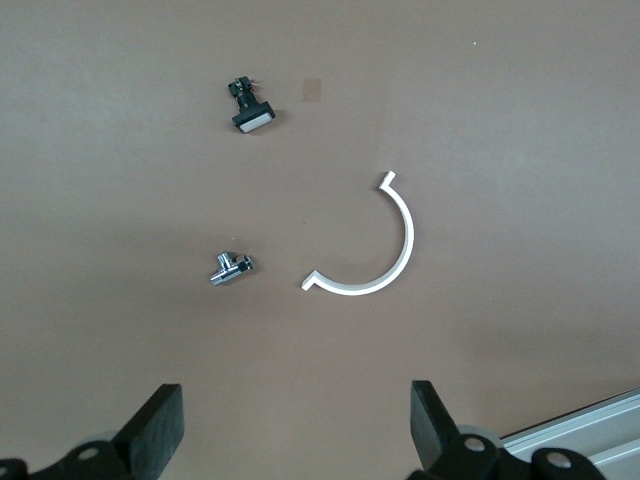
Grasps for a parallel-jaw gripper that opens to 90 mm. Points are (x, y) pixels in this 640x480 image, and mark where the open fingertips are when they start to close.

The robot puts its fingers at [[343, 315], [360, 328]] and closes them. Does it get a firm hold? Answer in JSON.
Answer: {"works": false, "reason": "misses"}

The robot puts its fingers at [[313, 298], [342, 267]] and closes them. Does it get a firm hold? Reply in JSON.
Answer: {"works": true}

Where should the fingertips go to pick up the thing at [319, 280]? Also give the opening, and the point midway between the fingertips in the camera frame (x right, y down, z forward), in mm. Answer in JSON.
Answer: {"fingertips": [[386, 261], [404, 274]], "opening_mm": 31, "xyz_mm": [99, 33, 529]}

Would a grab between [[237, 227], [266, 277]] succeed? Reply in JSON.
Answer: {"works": false, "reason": "misses"}

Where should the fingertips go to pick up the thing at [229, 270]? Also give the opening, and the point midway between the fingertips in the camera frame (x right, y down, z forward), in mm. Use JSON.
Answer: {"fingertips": [[220, 245], [238, 281]], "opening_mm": 56, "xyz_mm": [-128, 27, 531]}

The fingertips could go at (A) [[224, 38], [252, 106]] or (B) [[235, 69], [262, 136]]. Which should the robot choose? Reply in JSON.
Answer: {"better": "B", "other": "finger_hits_object"}

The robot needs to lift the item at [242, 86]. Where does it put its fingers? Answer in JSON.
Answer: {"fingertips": [[225, 130], [280, 97]]}

